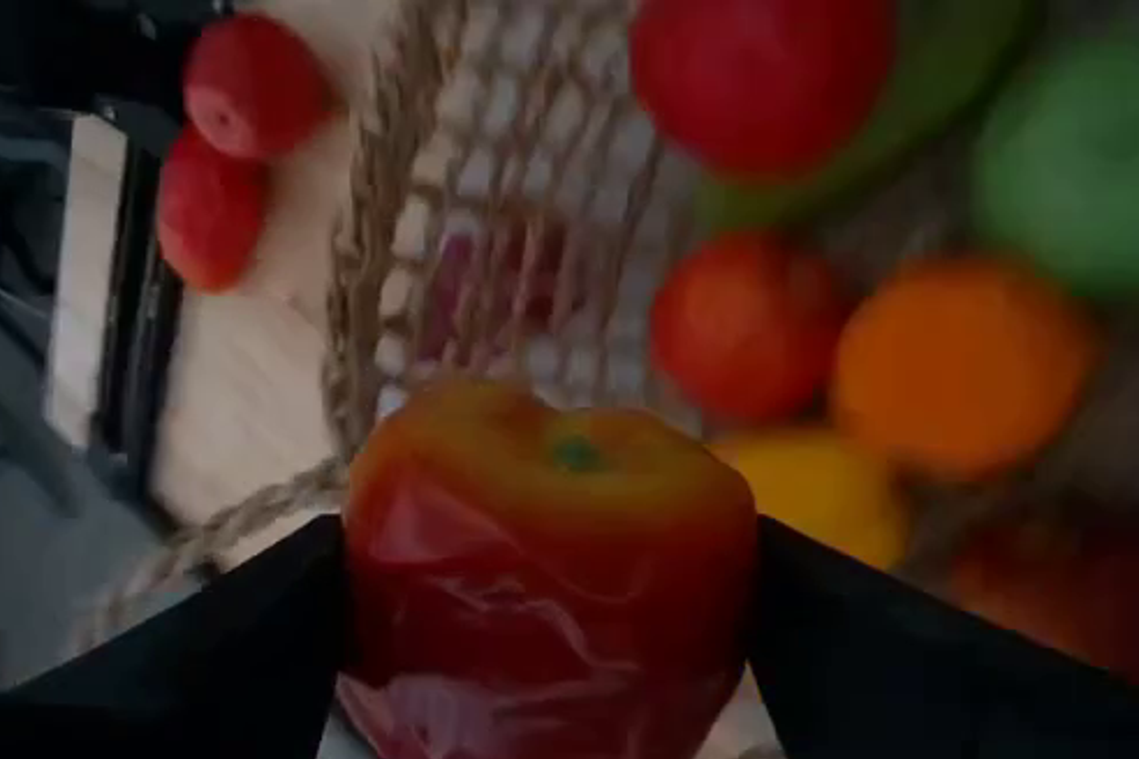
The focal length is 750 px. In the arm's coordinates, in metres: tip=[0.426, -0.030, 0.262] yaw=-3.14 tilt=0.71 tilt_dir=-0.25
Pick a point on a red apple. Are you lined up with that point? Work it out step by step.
Red apple: pixel (547, 588)
Going straight down, the gripper lands at: (555, 554)
Gap right in the image ≈ 0.015 m
Gap up in the image ≈ 0.006 m (measured in the arm's xy plane; from this camera angle, the point appears below the landing spot)
Image right, in the arm's axes = (cos(yaw), sin(yaw)) = (cos(-3.14), sin(-3.14)) = (-1.000, -0.002)
Image up, in the arm's axes = (-sin(yaw), cos(yaw)) = (0.002, -1.000)
Move = gap right · image right + gap up · image up = 0.015 · (-1.000, -0.002) + 0.006 · (0.002, -1.000) = (-0.015, -0.006) m
Target = tip + move = (0.426, -0.030) + (-0.015, -0.006) = (0.411, -0.036) m
Distance to move = √((-0.015)² + (-0.006)²) = 0.016 m
Lined up (within 0.02 m)? 0.016 < 0.02, so yes
